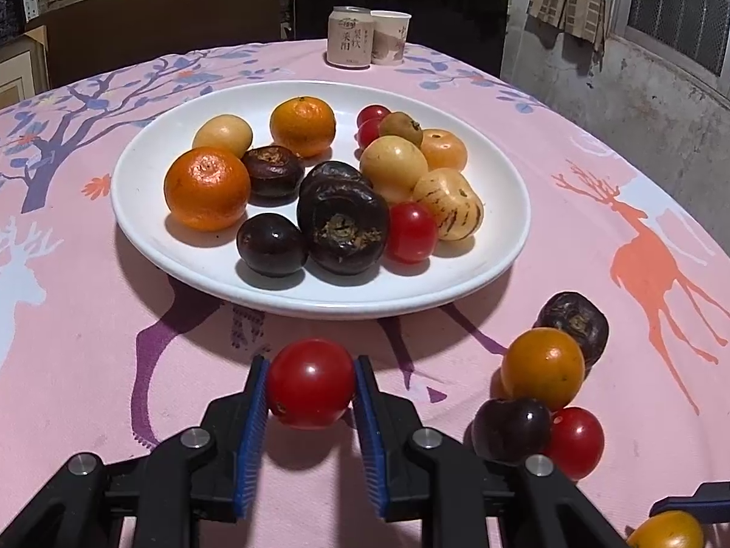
How much distance separates the camera from the mandarin at (x=208, y=183)?
Around 6.9 in.
Tell me if the red cherry tomato at (x=313, y=373) would slide into a 0.6 in opening without touching the sides. Write 1 for yes and 0 for no.
0
I want to know how far the red cherry tomato at (x=313, y=373) is from the camera.
Roughly 4.1 in.
